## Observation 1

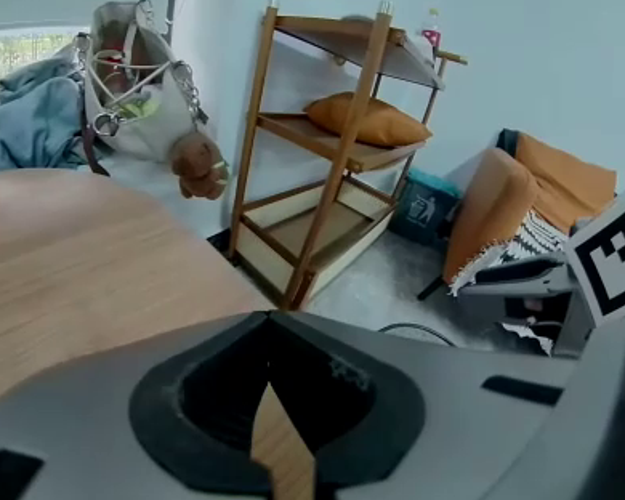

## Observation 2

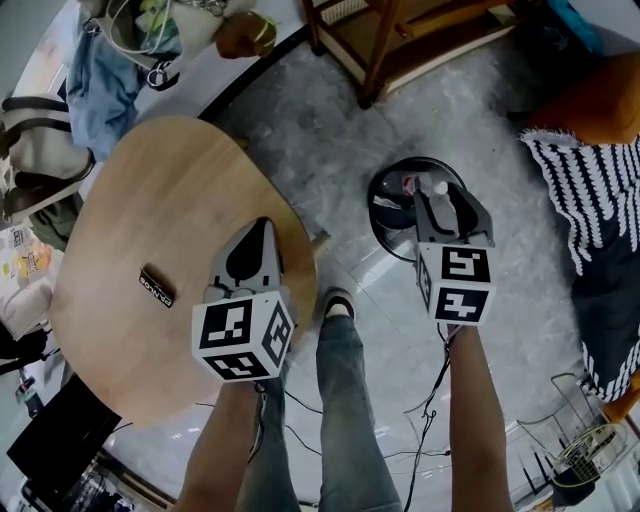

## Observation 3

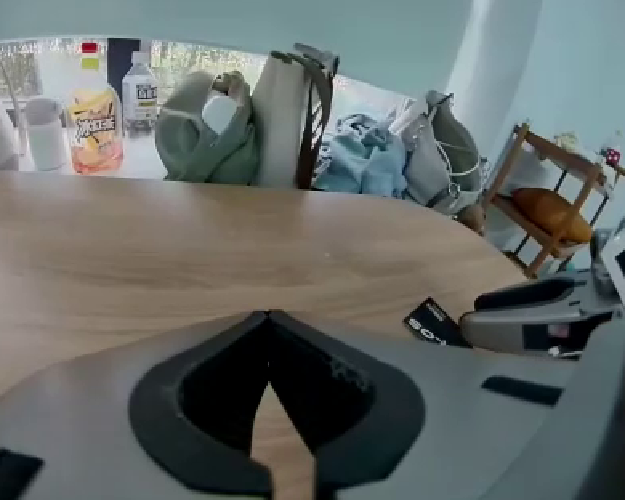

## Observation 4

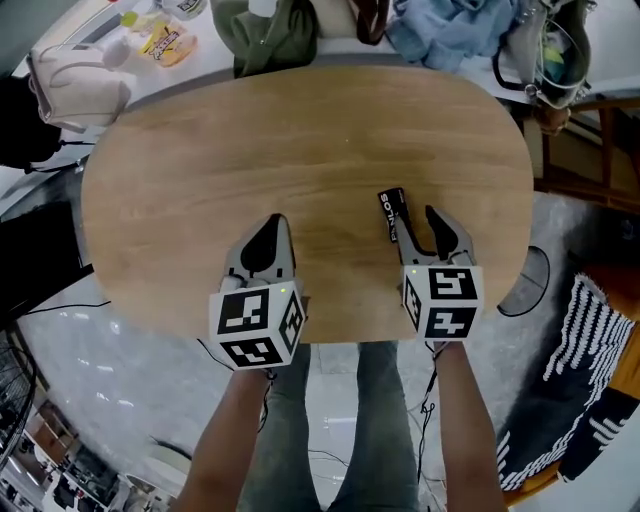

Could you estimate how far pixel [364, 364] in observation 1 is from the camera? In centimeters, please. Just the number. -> 7.5
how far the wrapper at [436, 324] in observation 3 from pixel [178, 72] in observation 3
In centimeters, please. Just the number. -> 59.2
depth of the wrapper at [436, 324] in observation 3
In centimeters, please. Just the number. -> 22.9
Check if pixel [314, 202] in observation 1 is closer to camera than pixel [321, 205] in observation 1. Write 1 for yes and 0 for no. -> 0
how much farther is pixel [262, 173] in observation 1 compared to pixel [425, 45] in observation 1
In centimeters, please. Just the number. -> 30.0
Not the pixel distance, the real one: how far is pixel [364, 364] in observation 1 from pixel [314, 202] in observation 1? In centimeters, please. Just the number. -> 98.2
